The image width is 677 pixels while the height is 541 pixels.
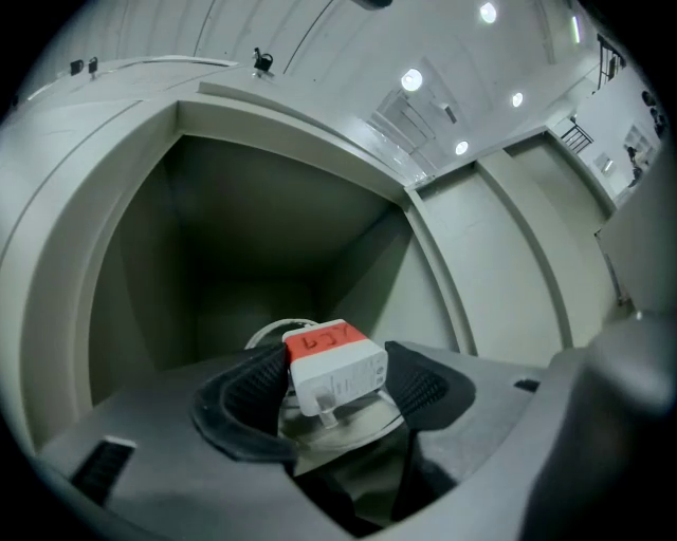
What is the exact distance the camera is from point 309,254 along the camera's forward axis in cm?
32.9

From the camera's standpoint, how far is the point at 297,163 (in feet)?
0.420

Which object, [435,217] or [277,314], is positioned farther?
[277,314]

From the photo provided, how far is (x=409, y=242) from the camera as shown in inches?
9.23

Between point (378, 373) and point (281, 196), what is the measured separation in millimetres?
187

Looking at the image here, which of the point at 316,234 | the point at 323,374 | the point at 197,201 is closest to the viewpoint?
the point at 323,374

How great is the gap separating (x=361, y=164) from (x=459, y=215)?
0.418 ft

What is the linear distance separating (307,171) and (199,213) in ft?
0.481

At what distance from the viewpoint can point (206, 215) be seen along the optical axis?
162 mm

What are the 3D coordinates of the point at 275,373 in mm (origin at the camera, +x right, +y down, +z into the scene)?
(-34, 56, 73)

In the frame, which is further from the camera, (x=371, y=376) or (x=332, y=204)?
(x=332, y=204)

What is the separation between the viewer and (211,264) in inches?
10.82

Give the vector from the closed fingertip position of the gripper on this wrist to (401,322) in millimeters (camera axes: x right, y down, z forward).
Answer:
(94, 34, 134)

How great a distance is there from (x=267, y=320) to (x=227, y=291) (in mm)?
130

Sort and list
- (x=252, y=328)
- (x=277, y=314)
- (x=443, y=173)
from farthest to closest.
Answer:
(x=277, y=314)
(x=252, y=328)
(x=443, y=173)

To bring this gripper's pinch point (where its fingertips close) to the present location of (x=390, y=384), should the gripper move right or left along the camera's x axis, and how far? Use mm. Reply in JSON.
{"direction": "right", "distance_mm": 23}

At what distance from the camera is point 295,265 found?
36.8 centimetres

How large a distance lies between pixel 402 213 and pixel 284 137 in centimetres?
20.5

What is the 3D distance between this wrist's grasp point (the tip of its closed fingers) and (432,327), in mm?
155

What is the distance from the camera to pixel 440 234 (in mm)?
158

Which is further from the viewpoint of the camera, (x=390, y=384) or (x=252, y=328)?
(x=252, y=328)

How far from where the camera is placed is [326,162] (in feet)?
0.438

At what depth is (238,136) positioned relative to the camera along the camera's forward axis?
0.089 metres

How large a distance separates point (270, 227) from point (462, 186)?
0.263 m

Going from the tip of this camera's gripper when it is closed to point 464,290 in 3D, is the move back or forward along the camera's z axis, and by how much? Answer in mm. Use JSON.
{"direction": "forward", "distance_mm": 25}

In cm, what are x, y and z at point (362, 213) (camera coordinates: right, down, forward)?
(3.7, -8.7, 24.0)

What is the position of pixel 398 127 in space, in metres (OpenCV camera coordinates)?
(1.356, -3.244, 2.805)
